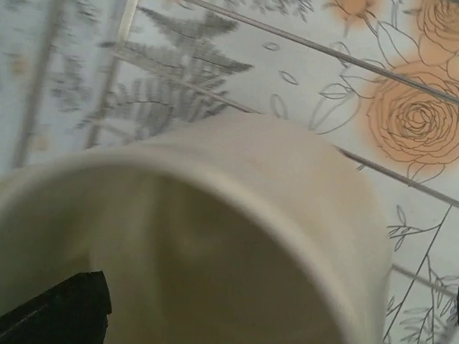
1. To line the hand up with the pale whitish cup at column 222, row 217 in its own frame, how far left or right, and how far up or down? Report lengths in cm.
Go 2.5 centimeters to the left and 2.8 centimeters down.
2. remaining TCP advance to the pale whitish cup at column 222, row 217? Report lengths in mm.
Roughly 71 millimeters ahead of the tips.
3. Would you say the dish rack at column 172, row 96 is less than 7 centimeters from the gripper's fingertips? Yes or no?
No.
